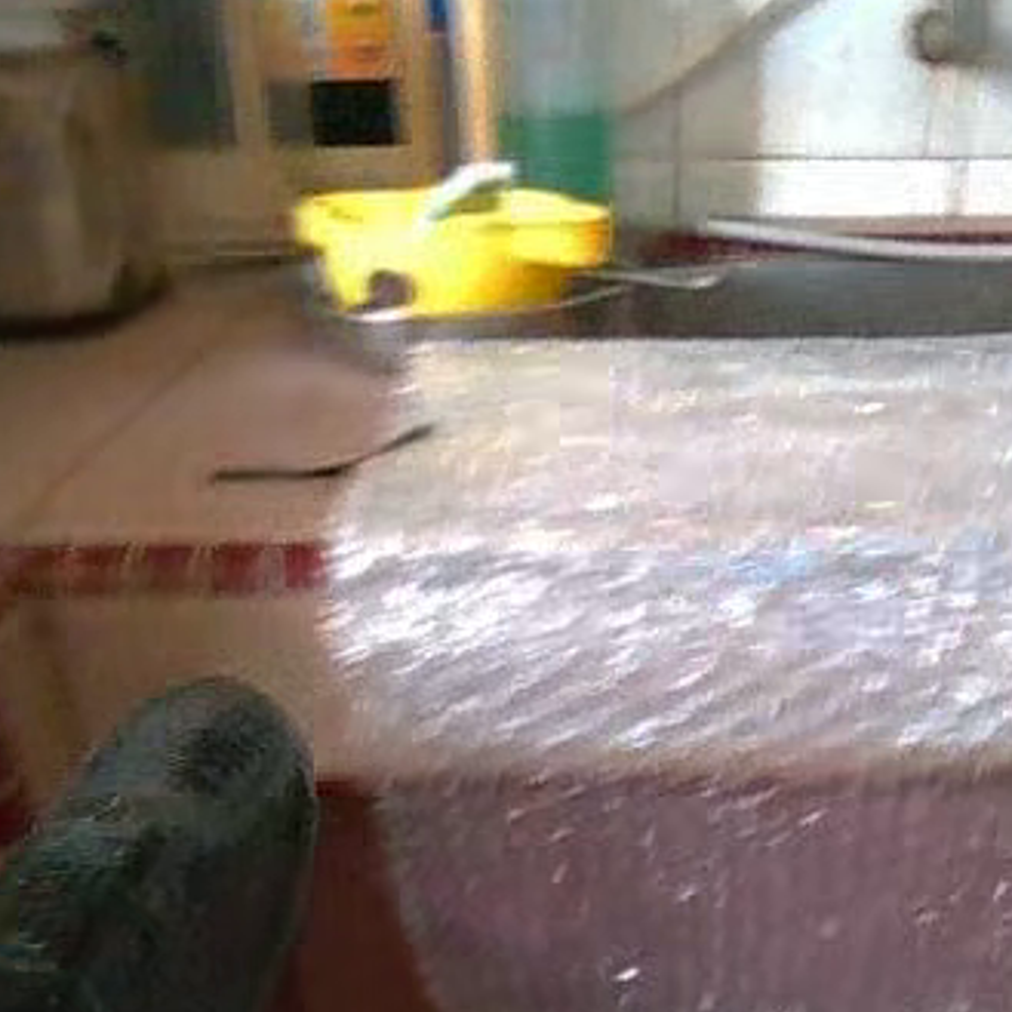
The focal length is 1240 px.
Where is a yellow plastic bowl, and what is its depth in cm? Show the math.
Location: (509, 253)
Opposite edges: (321, 252), (610, 252)
Span in the image = 610 − 321 = 289 px
True span ≈ 12.1 cm
Distance from the camera = focal length × true span / span in the image = 1240 × 12.1 / 289 = 51.9 cm
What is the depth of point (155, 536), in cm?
37.5
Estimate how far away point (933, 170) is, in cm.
82.9
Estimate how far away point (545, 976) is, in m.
0.436
